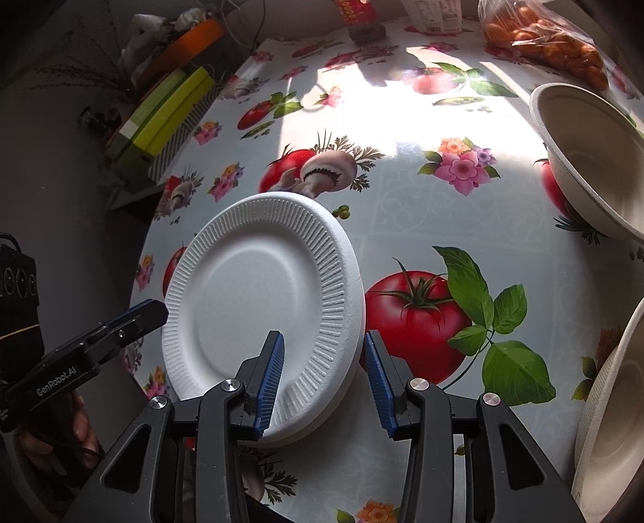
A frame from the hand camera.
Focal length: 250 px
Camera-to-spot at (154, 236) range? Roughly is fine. 31 centimeters
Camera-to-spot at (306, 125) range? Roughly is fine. 24 centimeters
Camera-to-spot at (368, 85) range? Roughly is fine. 22 centimeters
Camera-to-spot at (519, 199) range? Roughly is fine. 12 centimeters
